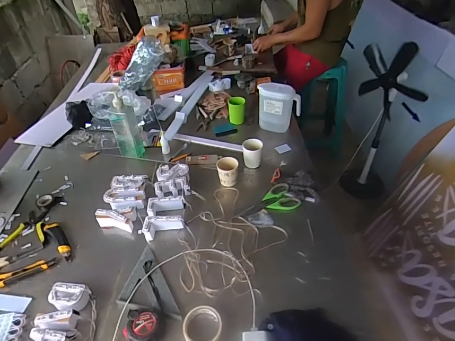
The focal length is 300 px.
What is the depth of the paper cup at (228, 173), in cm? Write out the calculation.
Opposite edges: (227, 156), (227, 187)
Physical size ~ 10.8 cm
Size in pixels = 187 - 156 = 31 px
Distance from the camera = focal length * physical size / size in pixels = 300 * 10.8 / 31 = 104.5 cm
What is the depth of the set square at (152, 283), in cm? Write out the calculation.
Opposite edges: (147, 245), (180, 319)
Physical size ~ 21.4 cm
Size in pixels = sqrt((180 - 147)**2 + (319 - 245)**2) = 81 px
Distance from the camera = focal length * physical size / size in pixels = 300 * 21.4 / 81 = 79.3 cm
